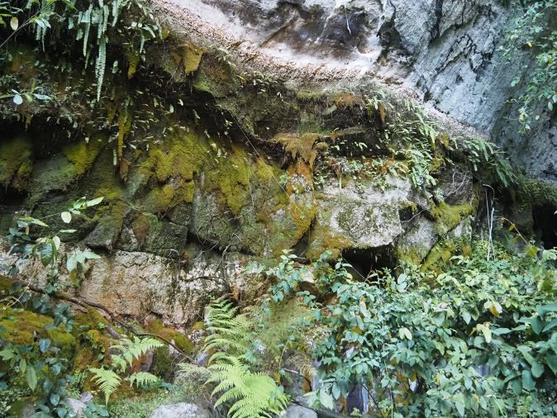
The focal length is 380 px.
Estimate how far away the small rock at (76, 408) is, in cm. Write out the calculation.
Edges: (66, 404), (86, 404)
Physical span ~ 15.4 cm
Span in pixels = 86 - 66 = 20 px
Depth = focal length * physical span / span in pixels = 380 * 15.4 / 20 = 292.6 cm
